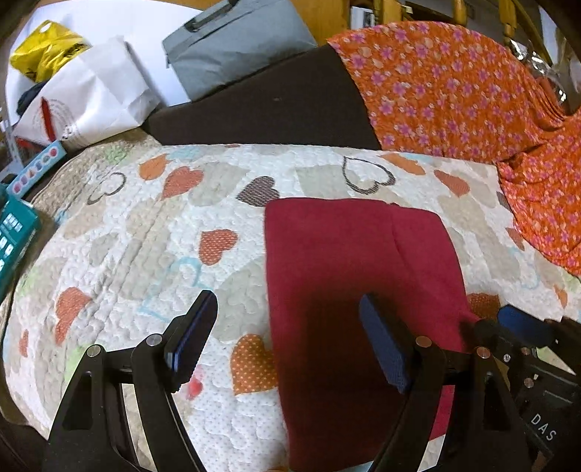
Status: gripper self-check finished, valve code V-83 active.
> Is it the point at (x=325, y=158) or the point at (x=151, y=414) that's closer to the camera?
The point at (x=151, y=414)
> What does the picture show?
Black gripper fingers reach over a dark red piece of fabric lying on a pale, heart-patterned cover, with bags and a floral orange-red cloth behind it.
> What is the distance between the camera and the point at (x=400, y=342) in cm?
7.3 centimetres
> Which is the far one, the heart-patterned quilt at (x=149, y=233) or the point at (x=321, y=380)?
The heart-patterned quilt at (x=149, y=233)
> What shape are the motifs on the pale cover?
Many of them are hearts.
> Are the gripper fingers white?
No, the gripper fingers are black.
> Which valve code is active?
The active valve code is V-83.
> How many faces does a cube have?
A cube has six faces.
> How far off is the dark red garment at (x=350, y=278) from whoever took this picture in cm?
18.6 centimetres
